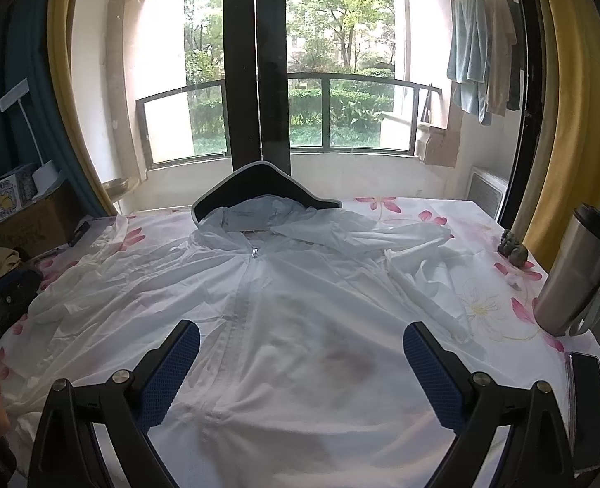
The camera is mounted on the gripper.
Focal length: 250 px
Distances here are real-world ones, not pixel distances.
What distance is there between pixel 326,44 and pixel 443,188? About 4.9 ft.
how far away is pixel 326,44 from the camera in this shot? About 4.7 ft.
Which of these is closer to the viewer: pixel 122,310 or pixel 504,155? Pixel 122,310.
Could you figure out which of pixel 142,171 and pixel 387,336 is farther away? Pixel 142,171.
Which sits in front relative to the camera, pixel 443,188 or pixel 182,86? Pixel 182,86.
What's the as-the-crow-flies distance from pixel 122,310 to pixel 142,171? About 6.2 ft.
